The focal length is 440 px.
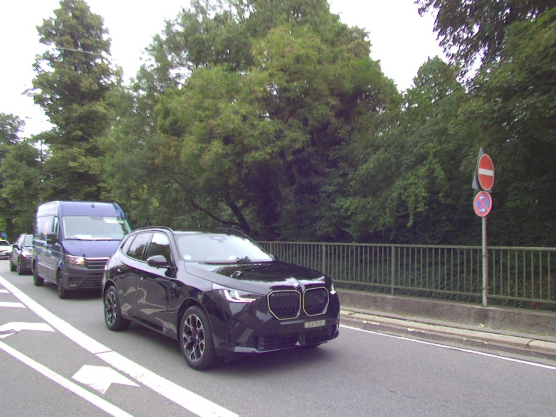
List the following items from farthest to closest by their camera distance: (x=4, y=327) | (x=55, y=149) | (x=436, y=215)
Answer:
(x=55, y=149) → (x=436, y=215) → (x=4, y=327)

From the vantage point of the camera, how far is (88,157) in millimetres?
38829

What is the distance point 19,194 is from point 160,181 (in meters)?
17.7

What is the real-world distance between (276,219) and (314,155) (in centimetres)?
639

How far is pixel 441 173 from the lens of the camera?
12230mm

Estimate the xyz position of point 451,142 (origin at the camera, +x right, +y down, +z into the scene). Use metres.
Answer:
(5.56, -2.05, 14.08)

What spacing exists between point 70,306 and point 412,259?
11071 mm

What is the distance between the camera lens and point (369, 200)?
15312mm

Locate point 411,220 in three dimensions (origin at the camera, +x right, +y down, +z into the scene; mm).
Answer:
(4586, 406, 14975)

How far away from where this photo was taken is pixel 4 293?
12588 millimetres

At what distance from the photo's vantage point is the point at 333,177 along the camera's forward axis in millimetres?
17122

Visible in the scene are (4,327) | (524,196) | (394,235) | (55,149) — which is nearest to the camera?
(4,327)

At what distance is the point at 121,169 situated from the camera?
2286 centimetres

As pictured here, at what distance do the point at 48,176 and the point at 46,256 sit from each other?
28.9 meters

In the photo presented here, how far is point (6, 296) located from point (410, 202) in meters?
11.3

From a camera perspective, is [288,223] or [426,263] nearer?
[426,263]

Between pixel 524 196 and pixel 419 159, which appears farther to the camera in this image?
pixel 419 159

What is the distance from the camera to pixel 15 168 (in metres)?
35.9

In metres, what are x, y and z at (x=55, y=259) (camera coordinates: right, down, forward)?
(-5.72, 1.30, 11.73)

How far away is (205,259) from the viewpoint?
7186 mm

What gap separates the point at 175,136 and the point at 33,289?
29.3ft

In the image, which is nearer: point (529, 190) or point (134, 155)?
point (529, 190)

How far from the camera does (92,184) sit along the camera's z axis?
37.2 metres
